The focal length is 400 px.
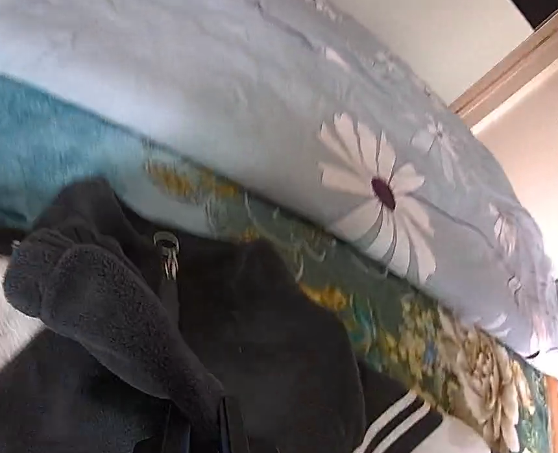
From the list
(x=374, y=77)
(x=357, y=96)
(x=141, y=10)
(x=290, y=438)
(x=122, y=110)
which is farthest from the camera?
(x=374, y=77)

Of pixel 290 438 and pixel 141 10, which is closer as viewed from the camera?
pixel 290 438

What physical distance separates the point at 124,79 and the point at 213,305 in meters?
0.22

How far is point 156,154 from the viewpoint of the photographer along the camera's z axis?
1.074 feet

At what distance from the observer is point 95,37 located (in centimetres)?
32.1

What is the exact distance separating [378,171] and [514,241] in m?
0.40

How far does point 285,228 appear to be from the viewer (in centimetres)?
36.9

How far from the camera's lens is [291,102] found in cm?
44.1

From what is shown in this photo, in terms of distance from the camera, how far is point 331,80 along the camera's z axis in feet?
1.78

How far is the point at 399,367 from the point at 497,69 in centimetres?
142.9

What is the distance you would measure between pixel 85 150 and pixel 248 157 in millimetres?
142

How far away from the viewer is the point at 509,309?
20.62 inches

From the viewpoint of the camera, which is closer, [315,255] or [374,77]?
[315,255]

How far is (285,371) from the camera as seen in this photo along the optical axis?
222 millimetres

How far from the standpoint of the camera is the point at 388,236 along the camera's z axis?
408mm

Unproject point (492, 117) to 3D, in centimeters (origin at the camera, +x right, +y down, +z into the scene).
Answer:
(89.1, -47.4, 144.7)

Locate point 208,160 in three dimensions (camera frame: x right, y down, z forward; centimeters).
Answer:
(-6.1, -5.9, 35.0)
